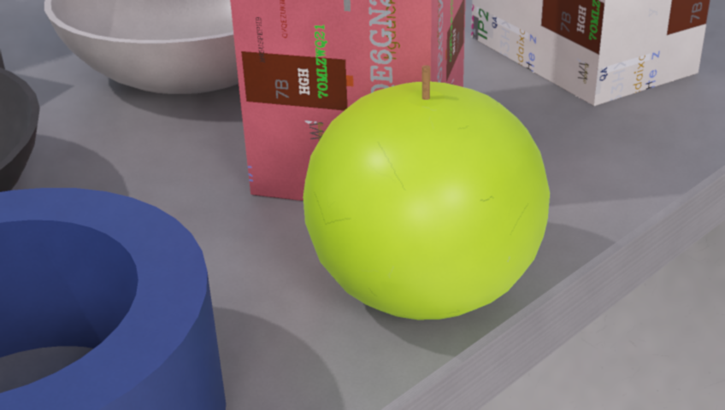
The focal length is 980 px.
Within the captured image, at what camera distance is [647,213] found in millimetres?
368

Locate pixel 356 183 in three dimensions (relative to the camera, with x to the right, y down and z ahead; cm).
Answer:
(-0.2, -0.6, 28.2)

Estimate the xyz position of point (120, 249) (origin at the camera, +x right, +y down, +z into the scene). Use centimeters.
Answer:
(-6.8, 1.3, 27.7)

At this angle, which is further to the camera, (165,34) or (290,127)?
(165,34)

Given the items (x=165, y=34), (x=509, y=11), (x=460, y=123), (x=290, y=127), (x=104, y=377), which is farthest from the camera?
(x=165, y=34)

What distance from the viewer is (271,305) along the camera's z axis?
1.076 feet

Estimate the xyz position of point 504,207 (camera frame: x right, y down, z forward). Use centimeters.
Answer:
(4.1, 0.1, 28.1)

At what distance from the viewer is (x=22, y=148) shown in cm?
34.1

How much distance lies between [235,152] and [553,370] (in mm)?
907

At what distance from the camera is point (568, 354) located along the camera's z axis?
1268 millimetres

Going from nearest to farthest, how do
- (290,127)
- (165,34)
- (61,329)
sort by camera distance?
(61,329), (290,127), (165,34)

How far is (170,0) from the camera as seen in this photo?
1.716 feet

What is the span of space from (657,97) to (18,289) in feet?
0.958

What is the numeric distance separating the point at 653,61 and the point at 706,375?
878mm

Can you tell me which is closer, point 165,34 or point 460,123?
point 460,123

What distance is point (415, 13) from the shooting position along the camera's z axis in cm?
32.9

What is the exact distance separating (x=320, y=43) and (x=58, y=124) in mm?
160

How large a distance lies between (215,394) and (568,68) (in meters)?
0.254

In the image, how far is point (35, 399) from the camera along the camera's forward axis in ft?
0.732

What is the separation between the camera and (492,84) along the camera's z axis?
46.7 cm

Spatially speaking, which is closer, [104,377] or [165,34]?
[104,377]

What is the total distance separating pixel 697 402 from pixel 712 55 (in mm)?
801

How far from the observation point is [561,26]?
447mm
